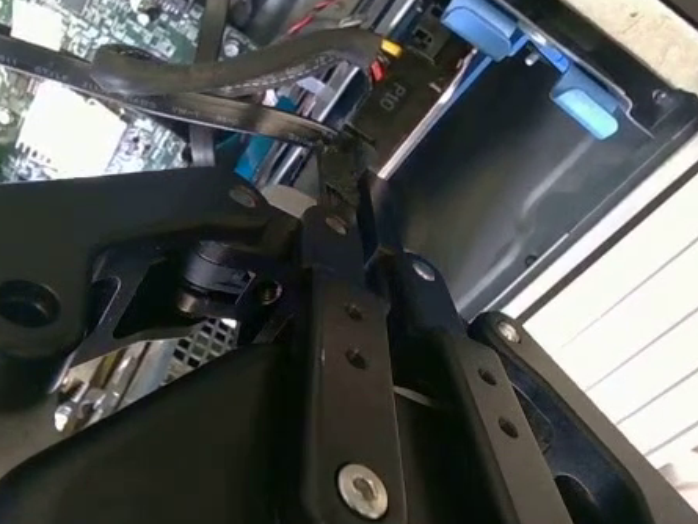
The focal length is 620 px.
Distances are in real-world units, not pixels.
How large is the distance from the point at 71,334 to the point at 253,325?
0.045m

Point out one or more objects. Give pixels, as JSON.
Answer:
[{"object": "flat black wire", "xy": [138, 77]}]

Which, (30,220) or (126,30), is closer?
(30,220)

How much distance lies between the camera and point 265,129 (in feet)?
0.457

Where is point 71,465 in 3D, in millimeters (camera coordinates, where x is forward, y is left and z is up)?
(61, 27, -20)

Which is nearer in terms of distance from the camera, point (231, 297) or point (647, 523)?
point (647, 523)

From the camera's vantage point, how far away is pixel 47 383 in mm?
68

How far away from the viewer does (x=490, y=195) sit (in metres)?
0.216

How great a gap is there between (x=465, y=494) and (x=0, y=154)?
0.324m

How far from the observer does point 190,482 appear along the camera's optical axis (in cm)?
6.6

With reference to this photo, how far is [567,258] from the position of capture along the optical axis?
161mm

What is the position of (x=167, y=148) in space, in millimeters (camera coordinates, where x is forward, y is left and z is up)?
(312, 93, 58)

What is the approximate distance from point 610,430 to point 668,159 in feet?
0.234

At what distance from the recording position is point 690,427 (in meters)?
0.439

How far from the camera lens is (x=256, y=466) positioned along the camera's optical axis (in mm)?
72

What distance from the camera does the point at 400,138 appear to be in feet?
0.501

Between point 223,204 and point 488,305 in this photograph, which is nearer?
point 223,204
